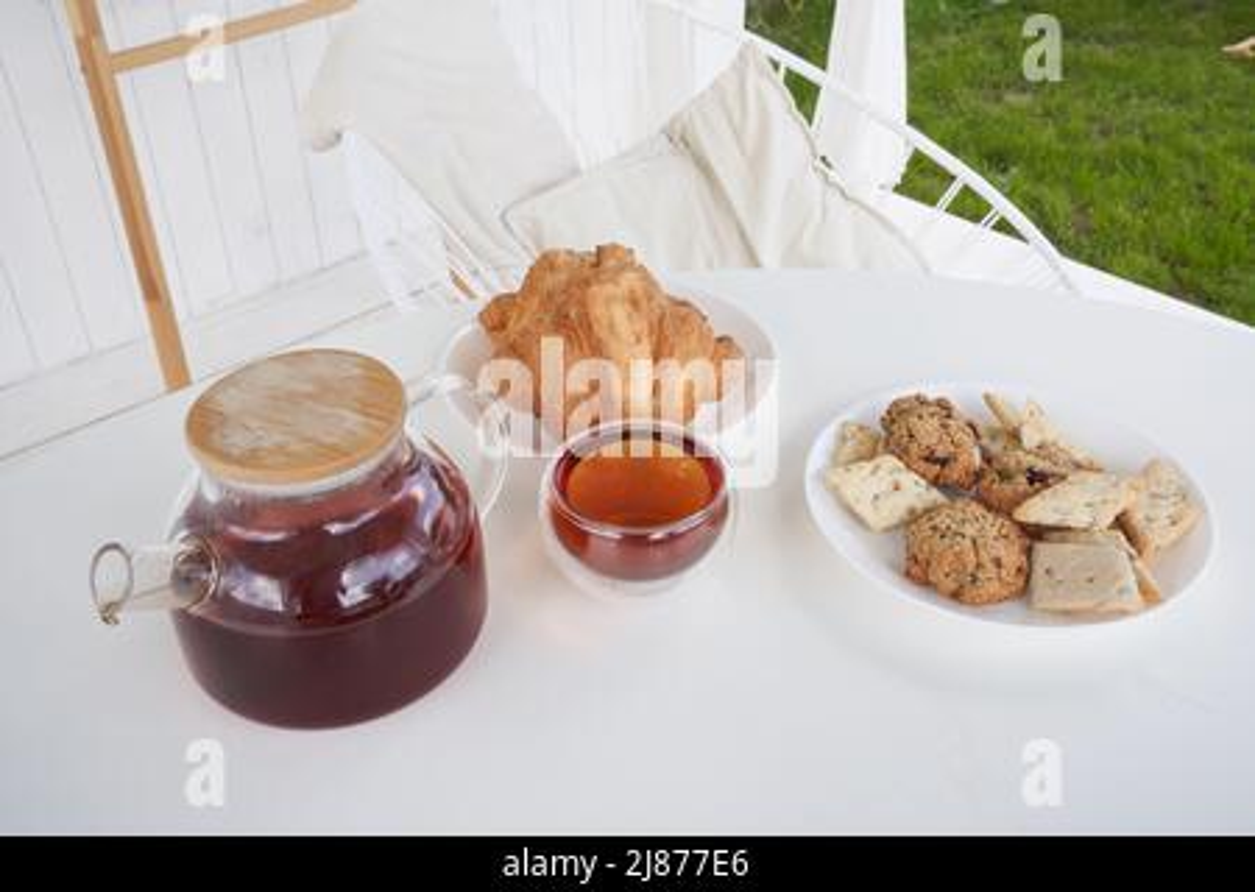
The croissant width? Measure in cm. Return JSON. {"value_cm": 12.5}
Can I get the width of the glass tea cup? Measure in cm. Return JSON. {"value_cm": 9.0}
What's the minimum gripper opening that fits around the glass teapot? Measure in cm. Return JSON. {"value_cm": 14.8}
The croissant is how far from the camera? Measure in cm. Return JSON. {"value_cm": 96.8}
Can you estimate how long the wooden teapot lid is? Measure in cm. Return JSON. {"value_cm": 9.3}
